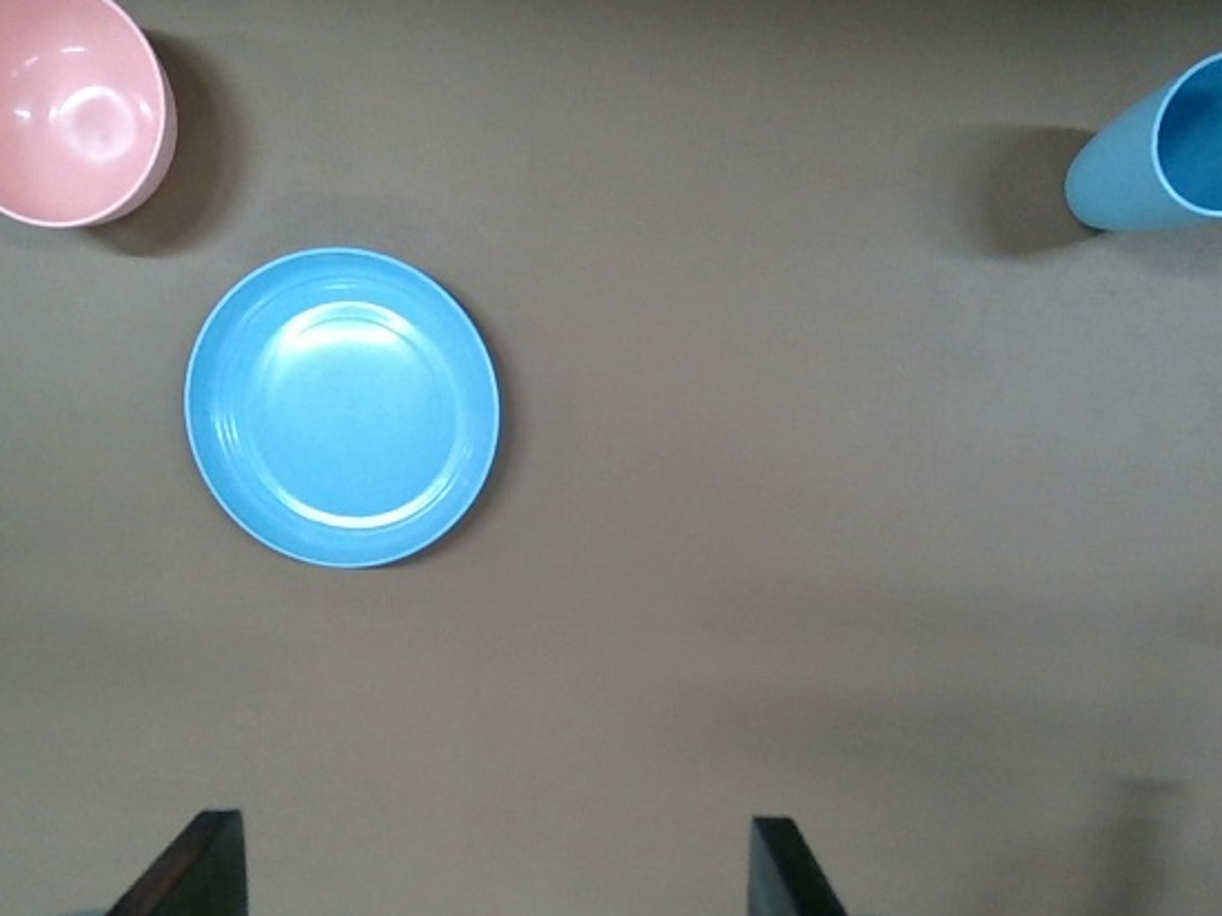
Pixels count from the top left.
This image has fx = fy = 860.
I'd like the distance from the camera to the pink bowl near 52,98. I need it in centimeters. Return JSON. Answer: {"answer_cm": 51.9}
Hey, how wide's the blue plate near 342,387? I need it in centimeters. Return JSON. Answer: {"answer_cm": 19.6}
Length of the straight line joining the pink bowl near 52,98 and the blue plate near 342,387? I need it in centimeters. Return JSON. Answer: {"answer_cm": 24.5}
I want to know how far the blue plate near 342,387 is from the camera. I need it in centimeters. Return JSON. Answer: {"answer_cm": 54.6}
